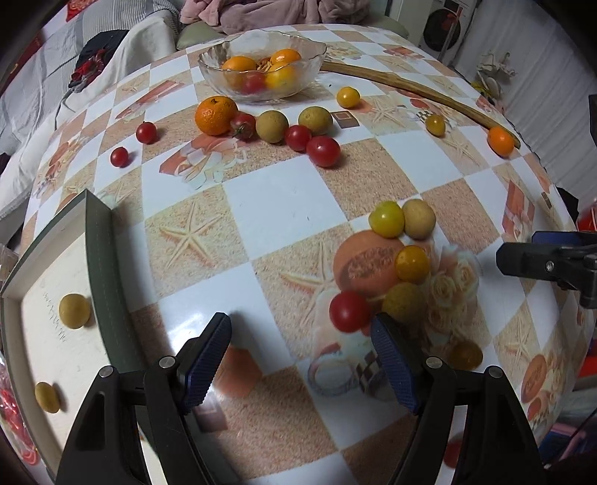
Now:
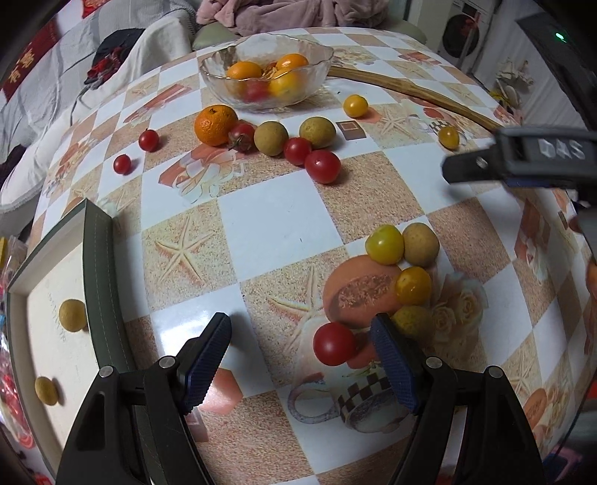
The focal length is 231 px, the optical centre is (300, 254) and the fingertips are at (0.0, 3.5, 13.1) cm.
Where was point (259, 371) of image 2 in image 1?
[276, 347]
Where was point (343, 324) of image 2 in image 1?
[355, 293]
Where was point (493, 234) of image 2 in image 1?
[482, 211]
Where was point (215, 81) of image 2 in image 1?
[215, 73]
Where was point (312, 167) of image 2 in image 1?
[314, 151]
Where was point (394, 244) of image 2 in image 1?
[396, 217]
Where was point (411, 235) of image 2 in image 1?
[410, 209]
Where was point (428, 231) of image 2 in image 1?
[425, 205]
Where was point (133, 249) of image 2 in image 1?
[136, 238]
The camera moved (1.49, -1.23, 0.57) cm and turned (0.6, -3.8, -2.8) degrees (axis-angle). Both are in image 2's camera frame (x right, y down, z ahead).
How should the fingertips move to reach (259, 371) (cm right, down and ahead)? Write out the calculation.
Same point in image 1: (276, 347)
Lens distortion: too large to triangulate
Depth by eye ≈ 11.3 cm
Right of the camera ≈ -2.3 cm
Down from the camera ≈ 6.4 cm
From the fingertips = (right, down, depth) - fingertips = (-2.3, 6.4, 11.3) - (0.0, 3.5, 13.1) = (-2.3, 2.9, -1.8) cm
If I closed now, would that point be between the fingertips? no
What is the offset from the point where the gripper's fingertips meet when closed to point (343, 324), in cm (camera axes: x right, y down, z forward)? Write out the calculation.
Same point in image 1: (355, 293)
Lens distortion: small
Without the rotation = (355, 293) rotated by (-0.6, 3.8, 2.8) degrees = (370, 299)
Shift in x = 370 - 343 = 27 px
Pixels from centre = 370 - 300 = 70 px
Depth = (focal length · move right - pixels from centre · move ahead) / shift = (231 · 1.49 - 70 · 0.57) / 27 = (344.19 - 39.9) / 27 = 304.29 / 27 = 11.3 cm
Right of the camera ≈ 2.2 cm
Down from the camera ≈ 3.6 cm
From the fingertips = (right, down, depth) - fingertips = (2.2, 3.6, 11.3) - (0.0, 3.5, 13.1) = (2.2, 0.1, -1.8) cm
If I closed now, would that point be between the fingertips? maybe
